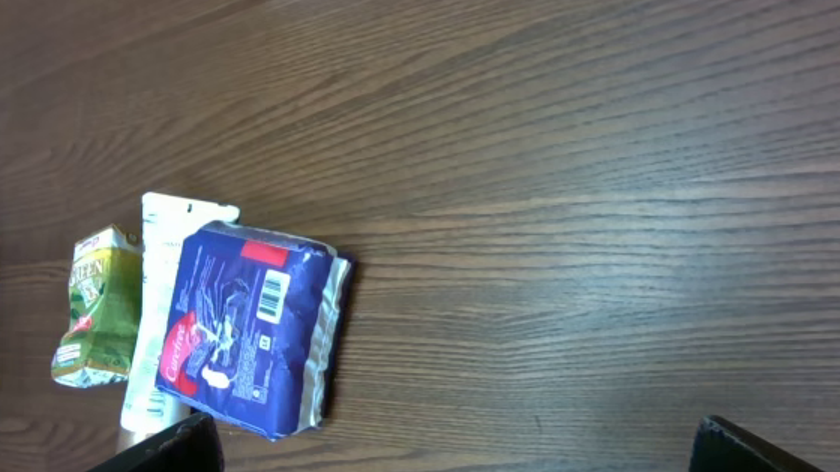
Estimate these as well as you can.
If the gripper moved left, as seen from its wrist camera, would that carry it toward the purple pack?
yes
Held up as a printed transparency and seen from its reverse side, which side of the green packet at pixel column 95, row 349 would the purple pack be on, right or left?
left
